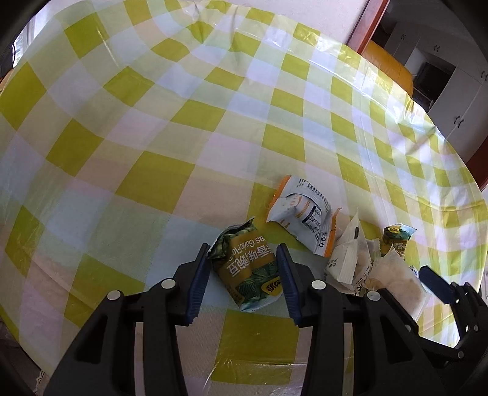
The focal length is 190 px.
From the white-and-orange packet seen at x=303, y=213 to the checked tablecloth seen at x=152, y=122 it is 18.7 cm.
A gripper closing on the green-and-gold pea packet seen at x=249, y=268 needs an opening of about 3.5 cm.
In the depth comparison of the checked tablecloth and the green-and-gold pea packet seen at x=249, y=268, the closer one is the green-and-gold pea packet.
